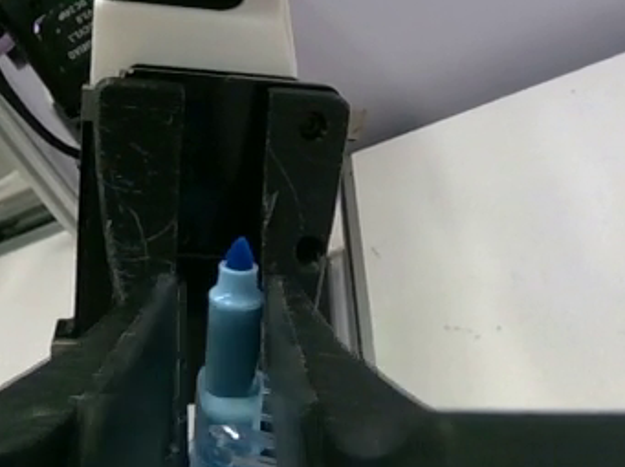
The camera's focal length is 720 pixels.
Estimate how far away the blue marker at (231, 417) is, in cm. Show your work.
Real size ≈ 1.3 cm
Edges: (194, 415), (258, 420)
Apparent size = √((258 - 194)² + (420 - 415)²) = 64 px
Depth = focal length · real size / apparent size = 720 · 1.3 / 64 = 14.6 cm
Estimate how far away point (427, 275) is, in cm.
55.8
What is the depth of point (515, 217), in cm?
56.2
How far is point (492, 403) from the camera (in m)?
0.449
